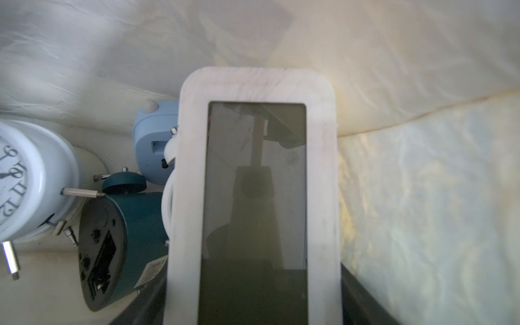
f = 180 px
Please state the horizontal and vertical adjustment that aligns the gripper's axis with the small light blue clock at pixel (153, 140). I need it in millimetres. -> Left: 88 mm / up: 30 mm.
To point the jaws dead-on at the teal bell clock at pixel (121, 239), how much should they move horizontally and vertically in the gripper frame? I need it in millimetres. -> Left: 98 mm / down: 21 mm.
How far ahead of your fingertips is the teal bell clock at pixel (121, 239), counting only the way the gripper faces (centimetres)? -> 3.2 cm.
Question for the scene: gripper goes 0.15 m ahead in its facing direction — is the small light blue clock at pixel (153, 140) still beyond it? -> No.
